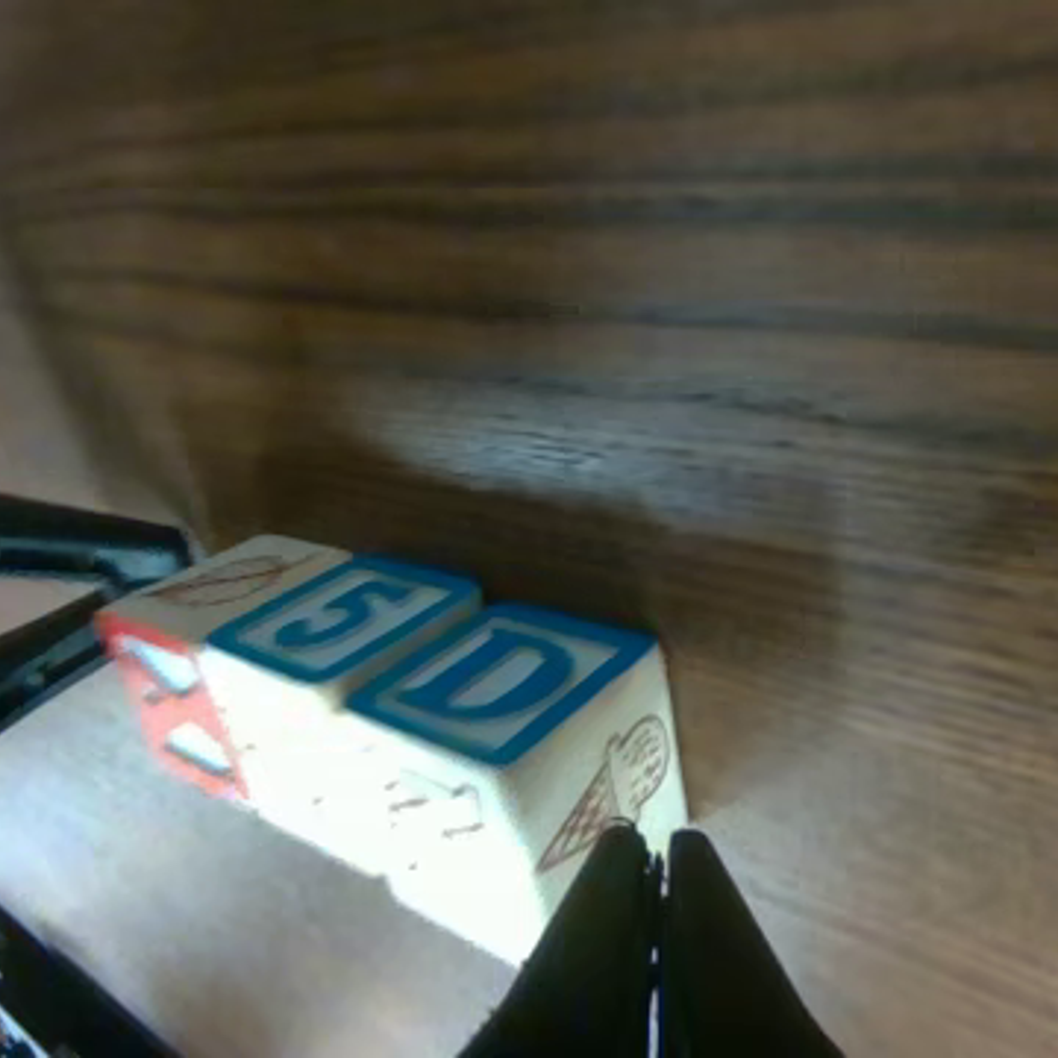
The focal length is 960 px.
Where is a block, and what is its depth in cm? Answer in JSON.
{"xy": [518, 739], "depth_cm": 10.8}
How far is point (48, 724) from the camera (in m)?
0.31
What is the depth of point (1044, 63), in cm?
7.4
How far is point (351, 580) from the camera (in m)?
0.15
